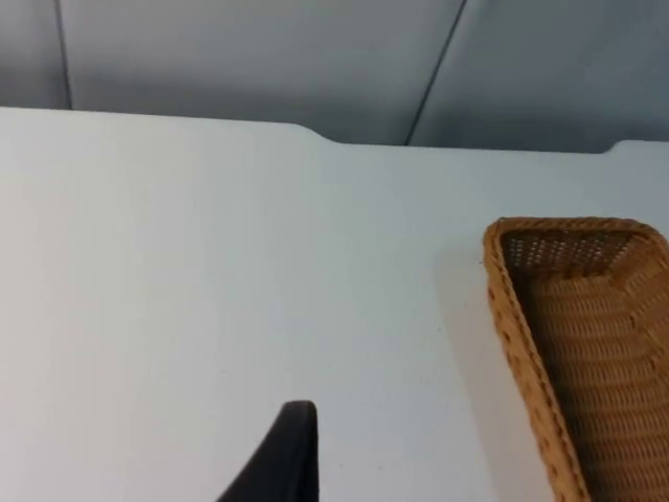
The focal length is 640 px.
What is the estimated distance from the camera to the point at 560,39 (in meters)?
0.759

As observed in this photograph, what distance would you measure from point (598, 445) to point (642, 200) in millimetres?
352

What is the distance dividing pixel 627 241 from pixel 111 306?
495mm

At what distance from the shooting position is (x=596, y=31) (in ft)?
2.484

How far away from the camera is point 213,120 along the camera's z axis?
71.2 centimetres

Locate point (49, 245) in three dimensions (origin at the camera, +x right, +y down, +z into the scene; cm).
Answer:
(-25.4, -1.5, 56.9)

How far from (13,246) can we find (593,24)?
66.0 centimetres

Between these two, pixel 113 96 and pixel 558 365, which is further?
pixel 113 96

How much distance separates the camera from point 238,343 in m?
0.546

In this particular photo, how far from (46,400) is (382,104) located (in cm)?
51.9

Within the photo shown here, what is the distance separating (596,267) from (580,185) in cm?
14.5

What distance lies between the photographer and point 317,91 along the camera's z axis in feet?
2.550

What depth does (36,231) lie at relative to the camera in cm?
57.5

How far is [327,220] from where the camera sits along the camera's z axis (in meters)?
0.655

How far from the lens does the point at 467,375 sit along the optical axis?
57.3cm

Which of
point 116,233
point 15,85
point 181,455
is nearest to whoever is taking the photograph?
point 181,455

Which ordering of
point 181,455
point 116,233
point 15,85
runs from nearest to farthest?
point 181,455, point 116,233, point 15,85

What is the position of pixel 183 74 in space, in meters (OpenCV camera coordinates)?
(-0.175, -0.213, 0.731)

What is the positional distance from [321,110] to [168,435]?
18.17 inches

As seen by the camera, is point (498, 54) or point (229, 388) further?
point (498, 54)

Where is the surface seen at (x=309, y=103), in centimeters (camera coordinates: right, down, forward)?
(-3.5, -19.6, 78.9)

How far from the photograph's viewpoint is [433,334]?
594 mm

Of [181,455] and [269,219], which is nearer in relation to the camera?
[181,455]
